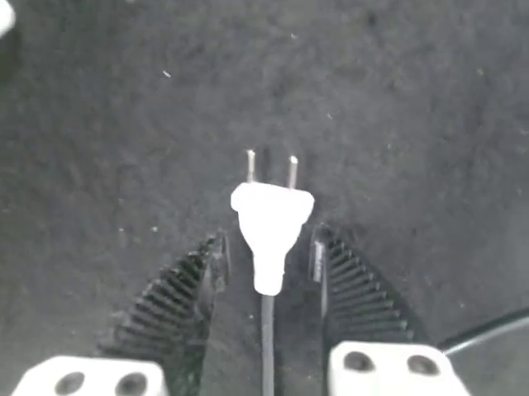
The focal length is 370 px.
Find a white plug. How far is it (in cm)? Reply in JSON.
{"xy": [273, 210], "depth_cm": 11.2}
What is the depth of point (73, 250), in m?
0.127
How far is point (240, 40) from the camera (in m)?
0.108
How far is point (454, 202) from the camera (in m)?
0.130
